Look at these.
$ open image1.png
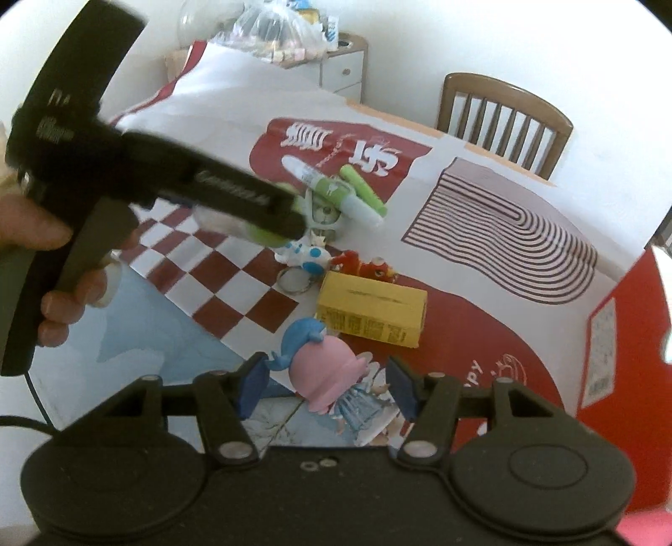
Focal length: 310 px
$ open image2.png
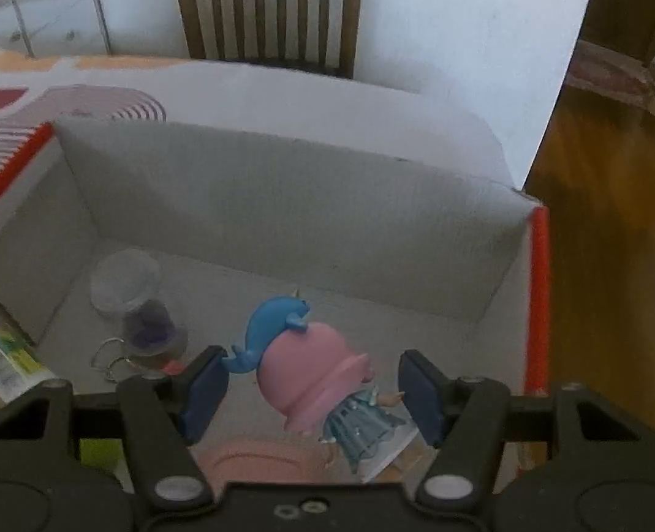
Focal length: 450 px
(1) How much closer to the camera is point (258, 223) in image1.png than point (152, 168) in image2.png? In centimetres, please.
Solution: 11.7 cm
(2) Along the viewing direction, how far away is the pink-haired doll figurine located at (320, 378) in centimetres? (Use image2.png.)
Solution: 12.7 cm
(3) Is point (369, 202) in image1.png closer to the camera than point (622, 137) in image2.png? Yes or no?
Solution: yes
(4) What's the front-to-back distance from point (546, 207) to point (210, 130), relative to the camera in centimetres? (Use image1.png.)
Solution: 9.3 cm
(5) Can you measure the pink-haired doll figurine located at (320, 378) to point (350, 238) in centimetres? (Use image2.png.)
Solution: 13.2 cm
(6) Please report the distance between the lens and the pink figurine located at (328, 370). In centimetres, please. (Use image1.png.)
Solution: 12.3 cm
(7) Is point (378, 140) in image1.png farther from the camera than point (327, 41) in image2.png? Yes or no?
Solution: no
